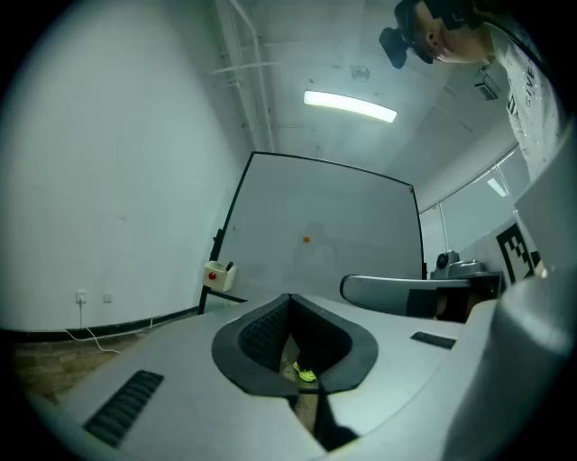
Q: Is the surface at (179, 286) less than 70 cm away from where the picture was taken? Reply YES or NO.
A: NO
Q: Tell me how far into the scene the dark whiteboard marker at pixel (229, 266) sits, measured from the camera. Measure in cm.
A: 54 cm
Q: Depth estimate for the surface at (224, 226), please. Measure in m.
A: 0.70 m
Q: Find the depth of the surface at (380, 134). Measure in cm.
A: 183 cm
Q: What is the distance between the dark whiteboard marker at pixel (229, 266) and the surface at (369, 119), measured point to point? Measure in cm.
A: 276 cm
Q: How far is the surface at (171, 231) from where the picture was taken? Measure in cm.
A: 131 cm
